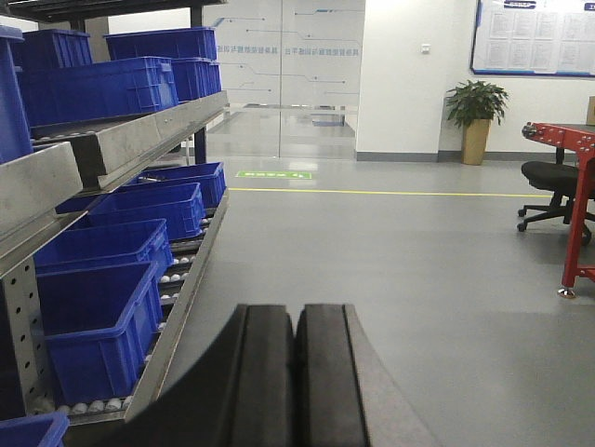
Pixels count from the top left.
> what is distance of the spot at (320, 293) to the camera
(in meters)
2.17 metres
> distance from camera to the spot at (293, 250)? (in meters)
2.68 metres
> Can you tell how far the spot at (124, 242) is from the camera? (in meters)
1.63 metres
